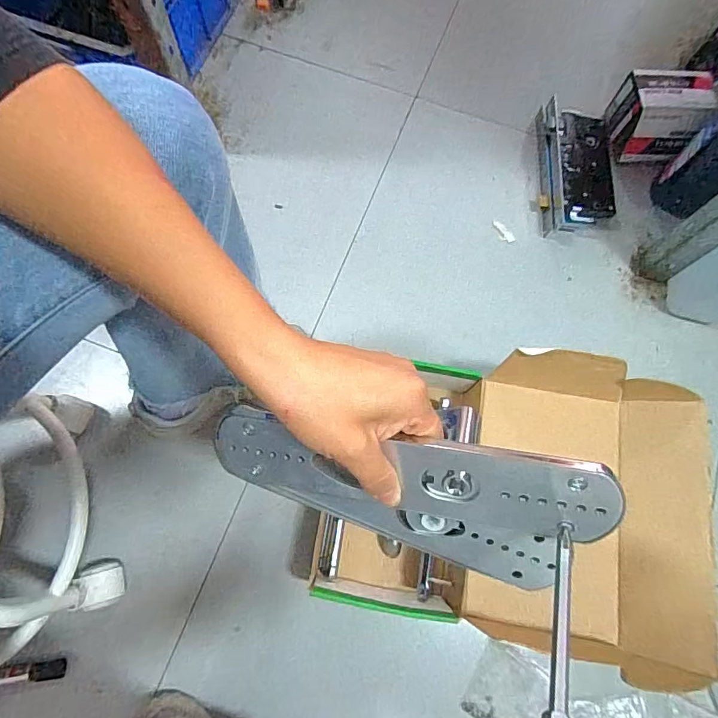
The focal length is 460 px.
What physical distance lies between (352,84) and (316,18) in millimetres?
165

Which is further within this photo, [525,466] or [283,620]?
[283,620]

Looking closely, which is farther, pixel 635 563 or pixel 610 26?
pixel 610 26

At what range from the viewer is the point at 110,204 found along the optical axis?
206 millimetres

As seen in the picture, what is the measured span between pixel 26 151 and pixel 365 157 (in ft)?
2.080

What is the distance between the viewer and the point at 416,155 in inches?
30.28

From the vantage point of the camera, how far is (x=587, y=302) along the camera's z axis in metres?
0.690

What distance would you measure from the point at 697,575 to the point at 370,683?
1.256ft

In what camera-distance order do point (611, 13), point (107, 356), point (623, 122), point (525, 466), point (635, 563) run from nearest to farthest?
point (525, 466) < point (635, 563) < point (107, 356) < point (623, 122) < point (611, 13)

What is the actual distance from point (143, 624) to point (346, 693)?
0.260 metres

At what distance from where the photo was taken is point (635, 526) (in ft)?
1.690

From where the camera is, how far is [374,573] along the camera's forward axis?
22.92 inches

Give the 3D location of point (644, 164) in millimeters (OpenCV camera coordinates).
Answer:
(459, -312, 742)

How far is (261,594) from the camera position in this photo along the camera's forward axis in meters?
0.583

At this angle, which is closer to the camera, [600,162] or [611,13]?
[600,162]

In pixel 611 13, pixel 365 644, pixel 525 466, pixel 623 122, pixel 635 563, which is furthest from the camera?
pixel 611 13

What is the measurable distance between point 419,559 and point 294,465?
37.1 cm

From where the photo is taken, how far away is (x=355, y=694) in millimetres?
549

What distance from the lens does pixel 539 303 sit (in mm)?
688

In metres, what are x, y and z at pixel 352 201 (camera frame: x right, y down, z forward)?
(-0.010, -0.255, 0.746)

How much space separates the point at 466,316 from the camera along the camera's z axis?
0.687 meters

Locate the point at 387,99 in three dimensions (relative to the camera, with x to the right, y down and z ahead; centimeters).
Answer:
(5.0, -45.3, 80.6)

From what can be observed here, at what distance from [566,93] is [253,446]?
4.312ft
